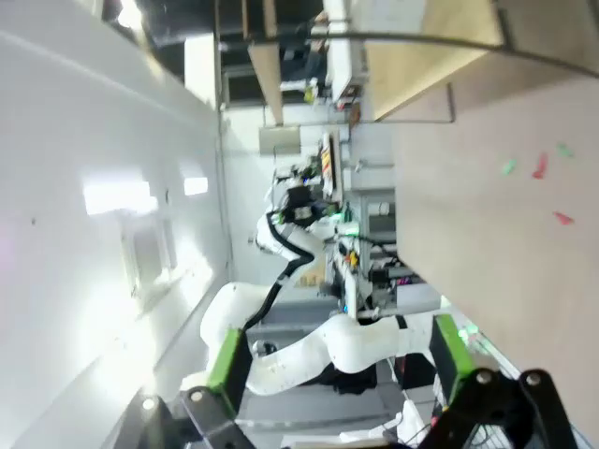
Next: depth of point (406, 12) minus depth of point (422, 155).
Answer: -1.8 ft
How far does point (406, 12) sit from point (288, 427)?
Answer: 12.6 ft
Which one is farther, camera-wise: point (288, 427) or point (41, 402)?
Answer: Point (288, 427)
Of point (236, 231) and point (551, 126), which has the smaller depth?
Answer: Point (551, 126)
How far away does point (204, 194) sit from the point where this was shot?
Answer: 14.5 ft
